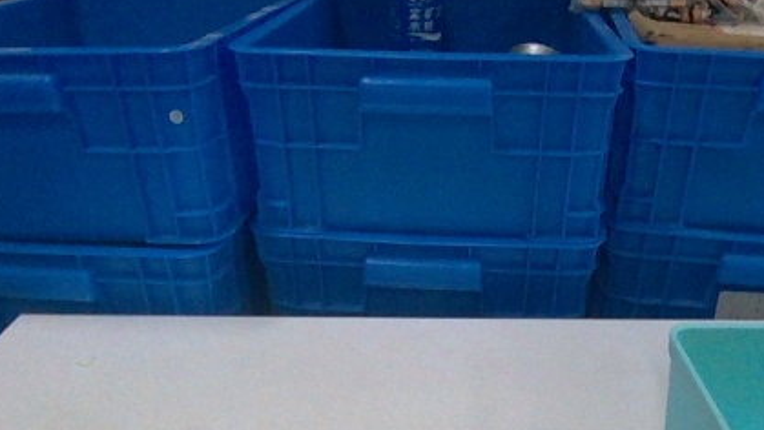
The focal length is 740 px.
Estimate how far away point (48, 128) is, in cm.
57.0
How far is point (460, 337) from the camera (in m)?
0.604
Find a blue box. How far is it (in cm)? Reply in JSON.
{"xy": [382, 276], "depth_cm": 65.7}
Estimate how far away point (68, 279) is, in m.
0.620
